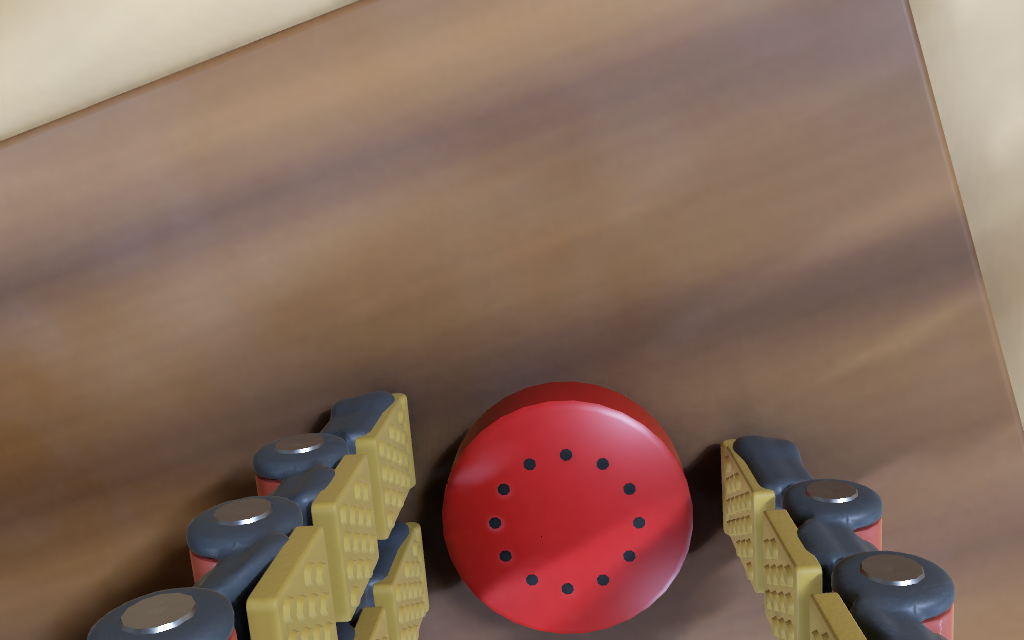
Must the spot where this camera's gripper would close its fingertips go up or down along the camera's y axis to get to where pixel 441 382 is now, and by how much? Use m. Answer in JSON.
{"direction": "up", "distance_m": 0.025}

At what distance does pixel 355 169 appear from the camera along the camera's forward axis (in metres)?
0.175

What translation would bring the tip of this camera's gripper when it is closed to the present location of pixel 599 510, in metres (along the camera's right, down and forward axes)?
(0.006, -0.003, 0.009)

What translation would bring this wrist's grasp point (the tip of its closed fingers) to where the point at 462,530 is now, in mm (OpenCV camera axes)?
(-19, 1, 11)

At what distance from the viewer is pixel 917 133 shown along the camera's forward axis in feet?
0.555

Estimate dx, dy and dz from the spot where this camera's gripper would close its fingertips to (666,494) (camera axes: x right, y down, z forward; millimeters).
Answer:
(18, -6, 8)

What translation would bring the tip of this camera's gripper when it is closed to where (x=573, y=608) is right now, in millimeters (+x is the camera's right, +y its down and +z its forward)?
(2, 16, 14)

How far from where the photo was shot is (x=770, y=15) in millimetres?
166

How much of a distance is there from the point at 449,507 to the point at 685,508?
0.042m

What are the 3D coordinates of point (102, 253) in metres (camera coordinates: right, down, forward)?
(-0.077, -0.012, 0.181)

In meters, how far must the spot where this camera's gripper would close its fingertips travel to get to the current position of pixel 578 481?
0.012

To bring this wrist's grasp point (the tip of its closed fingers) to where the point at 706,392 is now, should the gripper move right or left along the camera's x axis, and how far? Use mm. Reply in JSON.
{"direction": "right", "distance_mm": 27}

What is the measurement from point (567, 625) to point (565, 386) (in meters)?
0.044

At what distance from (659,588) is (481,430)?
1.73 inches

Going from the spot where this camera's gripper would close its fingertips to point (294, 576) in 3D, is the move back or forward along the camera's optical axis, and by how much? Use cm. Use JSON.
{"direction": "back", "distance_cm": 5.3}

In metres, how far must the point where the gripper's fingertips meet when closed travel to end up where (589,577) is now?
0.016

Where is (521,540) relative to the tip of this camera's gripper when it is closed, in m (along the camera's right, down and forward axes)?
(-0.008, 0.003, 0.011)

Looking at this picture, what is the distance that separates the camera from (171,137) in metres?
0.176

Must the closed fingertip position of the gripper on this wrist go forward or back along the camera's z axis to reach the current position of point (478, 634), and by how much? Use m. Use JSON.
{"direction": "forward", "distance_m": 0.030}

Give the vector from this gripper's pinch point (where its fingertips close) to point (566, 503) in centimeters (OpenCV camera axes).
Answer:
(0.0, -0.4, 0.9)
